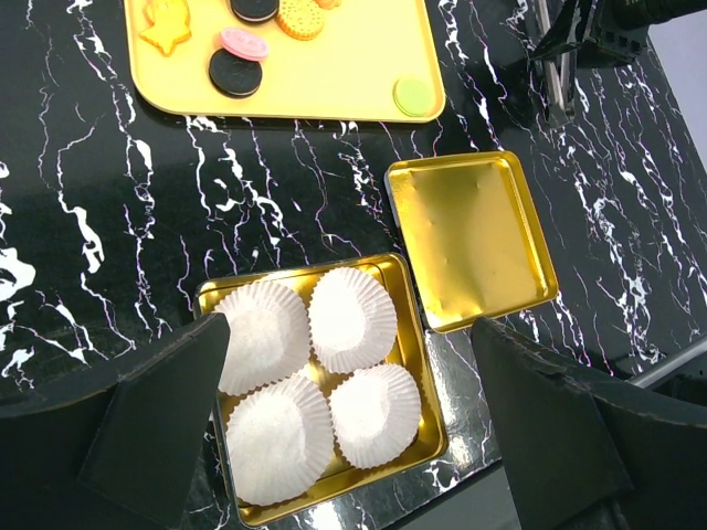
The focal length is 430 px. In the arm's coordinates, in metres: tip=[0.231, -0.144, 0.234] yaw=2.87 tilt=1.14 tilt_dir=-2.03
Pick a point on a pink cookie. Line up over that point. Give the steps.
Pink cookie: pixel (239, 41)
Going straight down, the gripper lands at: (255, 350)
Error right in the image ≈ -0.032 m
Error up in the image ≈ 0.271 m
Image right, in the arm's axes = (cos(yaw), sin(yaw)) = (cos(2.87), sin(2.87)) = (-0.963, 0.268)
Image up, in the arm's axes = (-sin(yaw), cos(yaw)) = (-0.268, -0.963)
Move = error right · image right + error up · image up = -0.032 · (-0.963, 0.268) + 0.271 · (-0.268, -0.963) = (-0.042, -0.270) m
New position = tip + move = (0.231, -0.144) + (-0.042, -0.270) = (0.189, -0.414) m
Length of the move = √((-0.042)² + (-0.270)²) = 0.273 m
Lined up before the move (within 0.02 m)? 0.273 ≥ 0.02, so no
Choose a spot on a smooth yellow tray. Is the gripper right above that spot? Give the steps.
Smooth yellow tray: pixel (337, 76)
Going straight down, the gripper lands at: (255, 350)
Error right in the image ≈ 0.067 m
Error up in the image ≈ 0.274 m
Image right, in the arm's axes = (cos(yaw), sin(yaw)) = (cos(2.87), sin(2.87)) = (-0.963, 0.268)
Image up, in the arm's axes = (-sin(yaw), cos(yaw)) = (-0.268, -0.963)
Move = error right · image right + error up · image up = 0.067 · (-0.963, 0.268) + 0.274 · (-0.268, -0.963) = (-0.138, -0.246) m
New position = tip + move = (0.231, -0.144) + (-0.138, -0.246) = (0.093, -0.390) m
Length of the move = √((-0.138)² + (-0.246)²) = 0.282 m
Lined up (within 0.02 m)? 0.282 ≥ 0.02, so no
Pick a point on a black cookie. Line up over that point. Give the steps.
Black cookie: pixel (236, 76)
Going straight down, the gripper lands at: (255, 350)
Error right in the image ≈ -0.031 m
Error up in the image ≈ 0.241 m
Image right, in the arm's axes = (cos(yaw), sin(yaw)) = (cos(2.87), sin(2.87)) = (-0.963, 0.268)
Image up, in the arm's axes = (-sin(yaw), cos(yaw)) = (-0.268, -0.963)
Move = error right · image right + error up · image up = -0.031 · (-0.963, 0.268) + 0.241 · (-0.268, -0.963) = (-0.035, -0.240) m
New position = tip + move = (0.231, -0.144) + (-0.035, -0.240) = (0.196, -0.384) m
Length of the move = √((-0.035)² + (-0.240)²) = 0.243 m
Lined up before the move (within 0.02 m)? 0.243 ≥ 0.02, so no
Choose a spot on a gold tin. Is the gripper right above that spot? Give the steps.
Gold tin: pixel (467, 220)
Going straight down, the gripper lands at: (255, 350)
Error right in the image ≈ 0.219 m
Error up in the image ≈ 0.143 m
Image right, in the arm's axes = (cos(yaw), sin(yaw)) = (cos(2.87), sin(2.87)) = (-0.963, 0.268)
Image up, in the arm's axes = (-sin(yaw), cos(yaw)) = (-0.268, -0.963)
Move = error right · image right + error up · image up = 0.219 · (-0.963, 0.268) + 0.143 · (-0.268, -0.963) = (-0.249, -0.079) m
New position = tip + move = (0.231, -0.144) + (-0.249, -0.079) = (-0.018, -0.223) m
Length of the move = √((-0.249)² + (-0.079)²) = 0.261 m
Lined up (within 0.02 m)? 0.261 ≥ 0.02, so no
